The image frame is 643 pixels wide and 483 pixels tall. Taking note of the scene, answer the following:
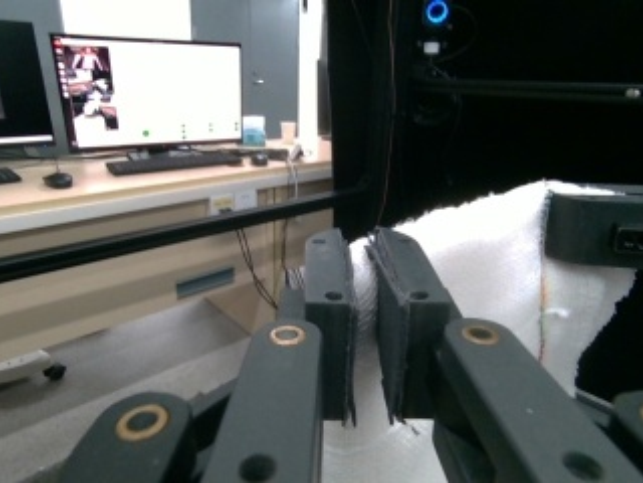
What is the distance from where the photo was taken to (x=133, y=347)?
1.74 metres

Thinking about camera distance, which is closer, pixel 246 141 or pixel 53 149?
pixel 53 149

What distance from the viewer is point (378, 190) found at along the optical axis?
1358mm

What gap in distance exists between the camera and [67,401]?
4.706ft

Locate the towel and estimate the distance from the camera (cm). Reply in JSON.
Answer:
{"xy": [489, 252], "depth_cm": 15.3}

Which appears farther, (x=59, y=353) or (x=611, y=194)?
(x=59, y=353)

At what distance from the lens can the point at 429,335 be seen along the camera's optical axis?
6.6 cm

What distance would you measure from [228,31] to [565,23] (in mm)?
3836

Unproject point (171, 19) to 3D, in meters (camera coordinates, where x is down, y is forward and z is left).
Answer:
(-2.000, 3.883, 1.349)

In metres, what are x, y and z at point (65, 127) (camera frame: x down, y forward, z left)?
(-0.362, 1.369, 0.818)

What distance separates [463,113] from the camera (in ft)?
4.25

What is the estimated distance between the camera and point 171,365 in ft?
5.38

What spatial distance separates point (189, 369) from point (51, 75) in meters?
1.10

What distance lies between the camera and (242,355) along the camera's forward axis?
1.71 metres

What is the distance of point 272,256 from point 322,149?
511 mm

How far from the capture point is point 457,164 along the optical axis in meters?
1.36

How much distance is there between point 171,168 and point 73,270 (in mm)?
446

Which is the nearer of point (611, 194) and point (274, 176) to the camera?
point (611, 194)
